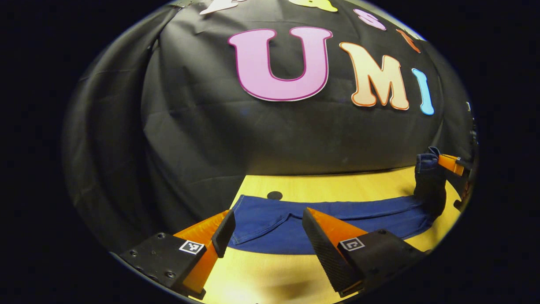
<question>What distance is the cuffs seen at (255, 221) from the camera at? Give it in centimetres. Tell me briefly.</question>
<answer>About 34.5 centimeters.</answer>
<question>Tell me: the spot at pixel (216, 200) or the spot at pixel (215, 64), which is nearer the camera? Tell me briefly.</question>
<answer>Closer: the spot at pixel (215, 64)</answer>
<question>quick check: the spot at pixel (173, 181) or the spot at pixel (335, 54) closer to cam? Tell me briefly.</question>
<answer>It's the spot at pixel (335, 54).</answer>
